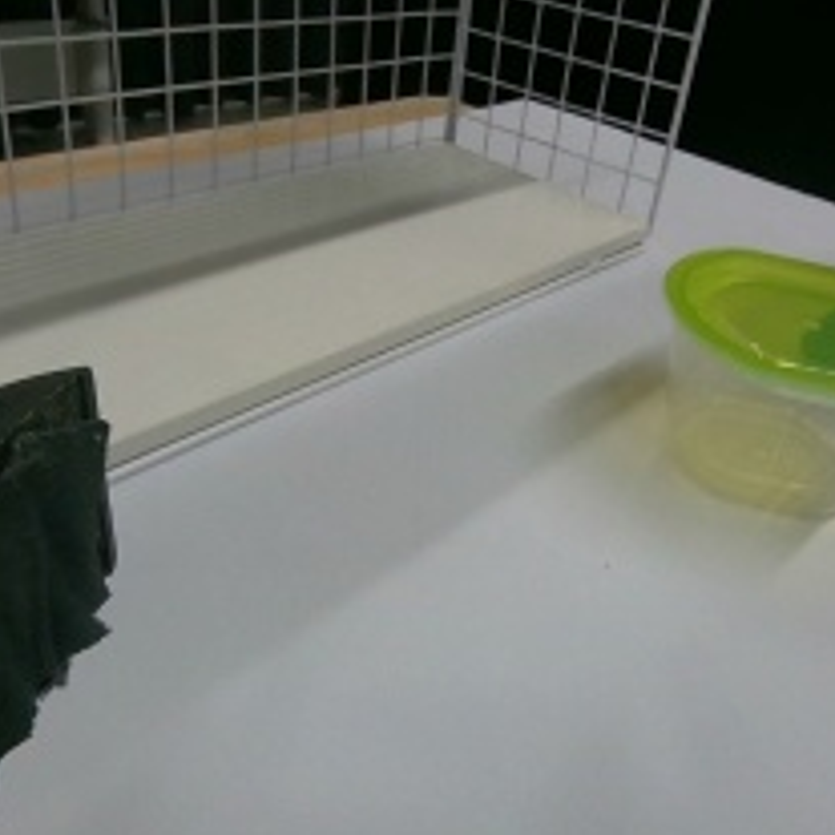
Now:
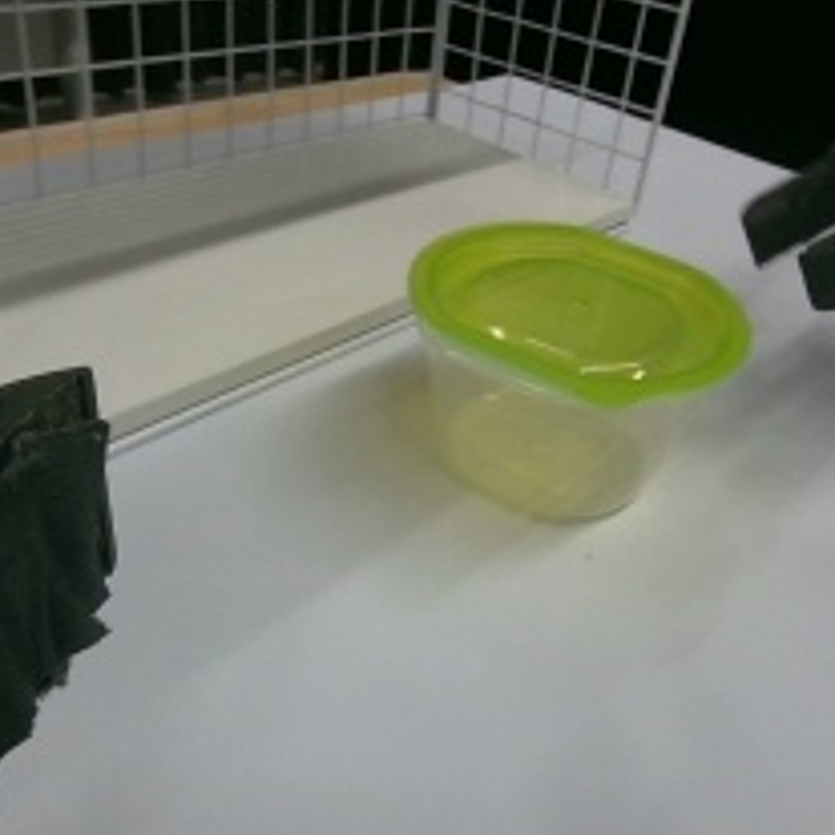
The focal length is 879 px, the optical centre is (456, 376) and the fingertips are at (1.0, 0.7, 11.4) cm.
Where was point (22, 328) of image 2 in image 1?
[56, 345]
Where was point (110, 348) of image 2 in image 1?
[142, 364]
